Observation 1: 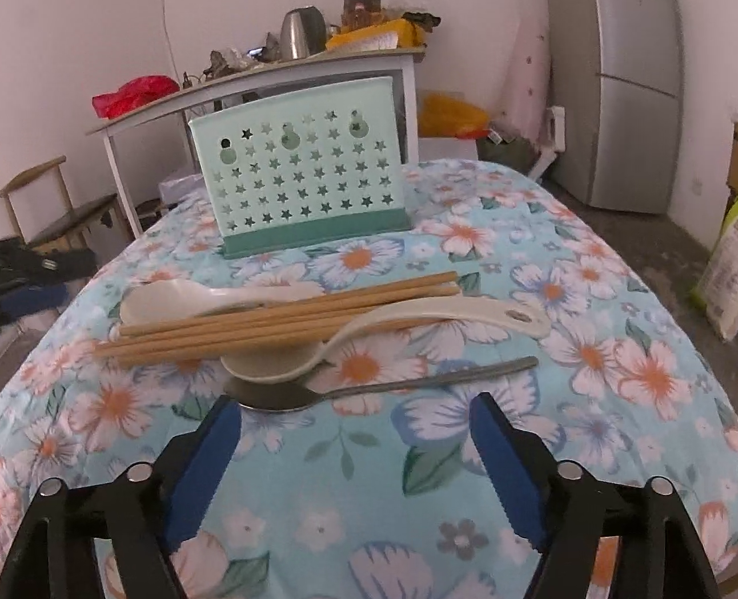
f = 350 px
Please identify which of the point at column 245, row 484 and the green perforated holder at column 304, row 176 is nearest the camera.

The point at column 245, row 484

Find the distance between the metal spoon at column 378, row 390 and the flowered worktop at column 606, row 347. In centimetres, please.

14.3 centimeters

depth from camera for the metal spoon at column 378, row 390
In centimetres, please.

16.2 centimeters

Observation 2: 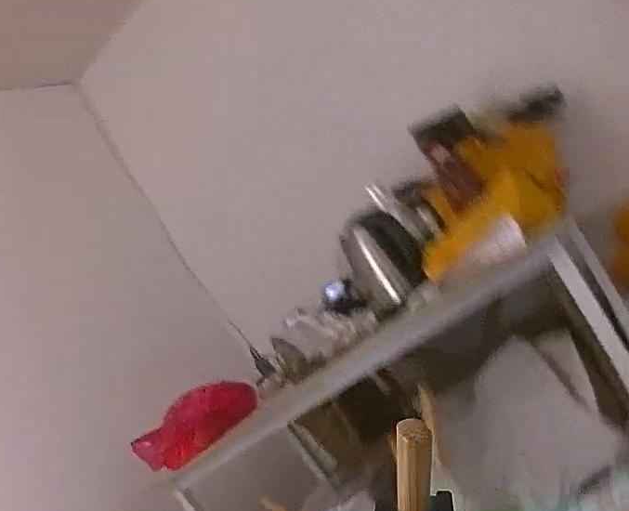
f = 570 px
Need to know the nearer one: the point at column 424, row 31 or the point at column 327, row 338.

The point at column 327, row 338

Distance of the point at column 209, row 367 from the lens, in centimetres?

247.3 centimeters

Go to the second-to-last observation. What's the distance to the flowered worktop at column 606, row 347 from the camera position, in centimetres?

17.8 centimeters

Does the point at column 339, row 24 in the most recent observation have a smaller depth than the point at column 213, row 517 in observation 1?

No

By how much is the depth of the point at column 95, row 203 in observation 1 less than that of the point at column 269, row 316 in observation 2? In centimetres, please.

150.0 centimeters

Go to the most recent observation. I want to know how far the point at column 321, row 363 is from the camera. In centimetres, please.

110.7 centimeters

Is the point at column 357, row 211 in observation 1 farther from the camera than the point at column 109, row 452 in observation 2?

No

